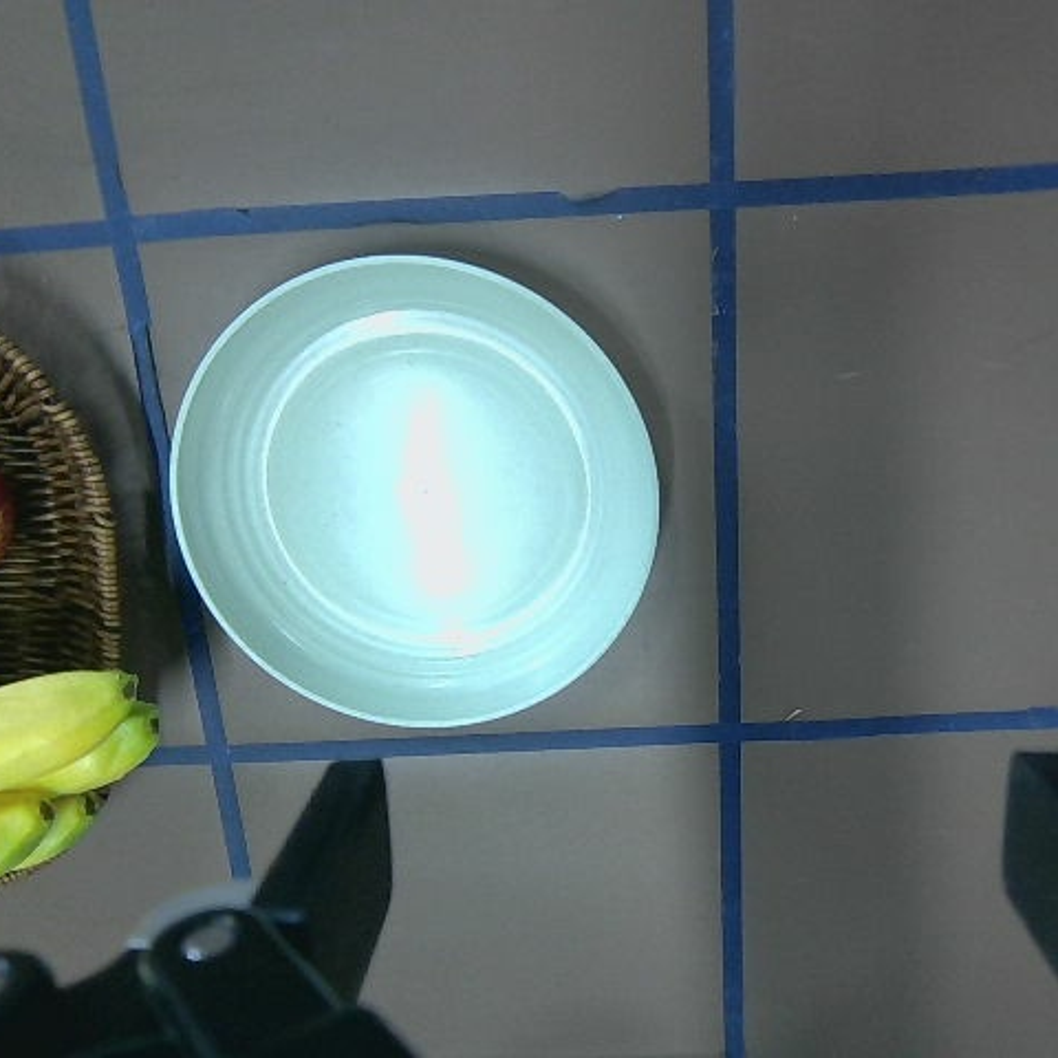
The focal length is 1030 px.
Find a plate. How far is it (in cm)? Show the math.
Location: (415, 474)
Edge pixels: (170, 491), (657, 491)
Size in the image = 657 − 170 = 487 px
Real size ≈ 19.4 cm
Depth = focal length × real size ÷ size in the image = 1030 × 19.4 ÷ 487 = 41.0 cm
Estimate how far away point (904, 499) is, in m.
0.438
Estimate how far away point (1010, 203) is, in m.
0.401
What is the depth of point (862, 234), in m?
0.404
